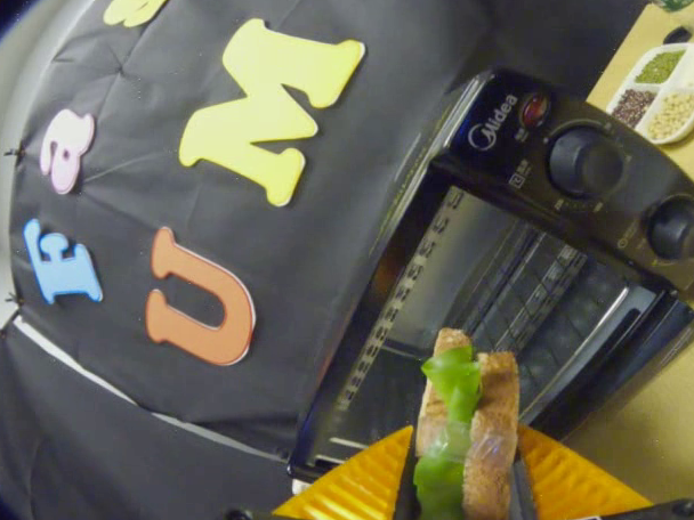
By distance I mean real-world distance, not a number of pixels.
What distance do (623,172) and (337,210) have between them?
0.572m

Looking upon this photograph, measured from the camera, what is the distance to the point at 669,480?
11.9cm

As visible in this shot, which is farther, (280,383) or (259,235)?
(280,383)

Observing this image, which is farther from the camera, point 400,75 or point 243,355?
point 243,355

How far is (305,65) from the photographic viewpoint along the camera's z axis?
570 mm

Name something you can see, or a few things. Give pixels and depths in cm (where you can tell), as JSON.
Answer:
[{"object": "open oven", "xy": [510, 286]}, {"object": "sandwich", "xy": [465, 457], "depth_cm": 9.5}]

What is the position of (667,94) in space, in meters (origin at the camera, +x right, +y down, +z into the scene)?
(0.303, -0.208, 0.230)

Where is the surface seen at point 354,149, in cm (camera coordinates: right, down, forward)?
(0.5, -21.7, 62.0)

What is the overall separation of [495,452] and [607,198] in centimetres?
14.5

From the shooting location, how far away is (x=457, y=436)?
100mm

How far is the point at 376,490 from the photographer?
3.45 inches

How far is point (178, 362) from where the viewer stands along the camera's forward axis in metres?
0.943

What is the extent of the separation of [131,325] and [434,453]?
1062 mm

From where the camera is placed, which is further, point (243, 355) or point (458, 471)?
point (243, 355)

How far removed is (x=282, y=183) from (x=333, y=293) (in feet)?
0.903

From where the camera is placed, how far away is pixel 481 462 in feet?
0.300

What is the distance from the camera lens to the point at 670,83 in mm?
226

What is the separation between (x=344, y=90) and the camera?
1.898ft
